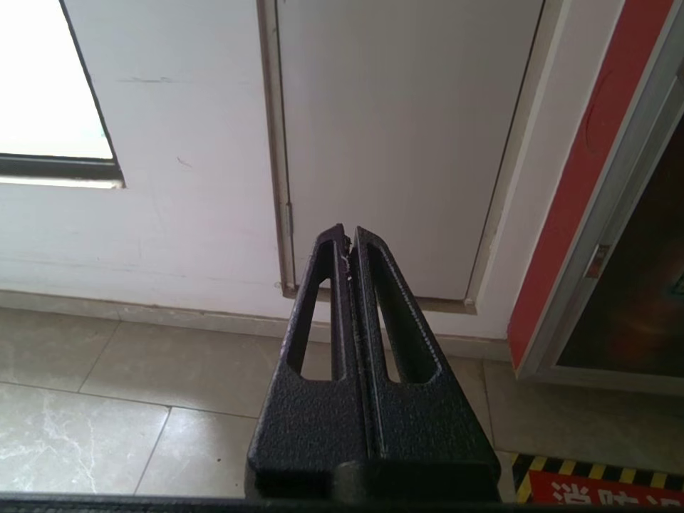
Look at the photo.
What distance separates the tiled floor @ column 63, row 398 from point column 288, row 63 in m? Roughly 1.19 metres.
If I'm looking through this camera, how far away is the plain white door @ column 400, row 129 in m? Roughly 1.07 metres.
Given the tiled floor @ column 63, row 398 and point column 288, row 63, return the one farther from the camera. The tiled floor @ column 63, row 398.
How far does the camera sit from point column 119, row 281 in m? Roughly 1.47 metres.
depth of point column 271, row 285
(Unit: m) Roughly 1.40 metres.
